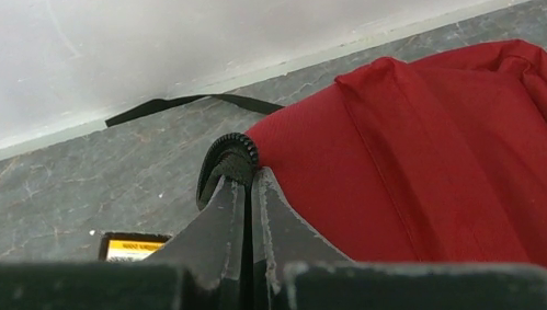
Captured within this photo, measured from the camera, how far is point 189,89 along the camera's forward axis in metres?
0.636

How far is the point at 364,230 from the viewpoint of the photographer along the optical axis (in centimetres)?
41.1

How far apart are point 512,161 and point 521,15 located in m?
0.229

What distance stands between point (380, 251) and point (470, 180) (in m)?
0.092

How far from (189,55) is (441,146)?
0.332m

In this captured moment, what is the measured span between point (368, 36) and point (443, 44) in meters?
0.089

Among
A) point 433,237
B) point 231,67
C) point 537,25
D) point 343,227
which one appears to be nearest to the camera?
point 433,237

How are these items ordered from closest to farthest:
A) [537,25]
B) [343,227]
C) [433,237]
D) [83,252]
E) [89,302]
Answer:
[89,302], [433,237], [343,227], [537,25], [83,252]

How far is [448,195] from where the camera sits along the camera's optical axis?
1.281ft

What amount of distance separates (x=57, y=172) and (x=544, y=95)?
0.582 metres

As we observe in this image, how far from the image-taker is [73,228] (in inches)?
23.30

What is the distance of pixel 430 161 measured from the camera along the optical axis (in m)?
0.405

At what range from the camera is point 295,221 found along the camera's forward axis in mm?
100

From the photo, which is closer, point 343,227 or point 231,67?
point 343,227

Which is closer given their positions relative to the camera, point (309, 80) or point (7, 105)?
point (309, 80)

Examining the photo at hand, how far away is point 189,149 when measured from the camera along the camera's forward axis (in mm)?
591

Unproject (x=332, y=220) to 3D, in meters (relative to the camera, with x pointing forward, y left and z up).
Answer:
(0.421, -0.051, -0.057)

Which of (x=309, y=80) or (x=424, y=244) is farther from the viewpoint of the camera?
(x=309, y=80)

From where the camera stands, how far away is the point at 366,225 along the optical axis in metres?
0.412

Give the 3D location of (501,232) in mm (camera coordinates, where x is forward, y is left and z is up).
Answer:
(367, -172, -58)

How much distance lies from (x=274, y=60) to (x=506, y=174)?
0.319m

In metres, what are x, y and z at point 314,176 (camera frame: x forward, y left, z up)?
(0.439, -0.037, -0.020)

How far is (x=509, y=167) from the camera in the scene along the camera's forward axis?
15.53 inches
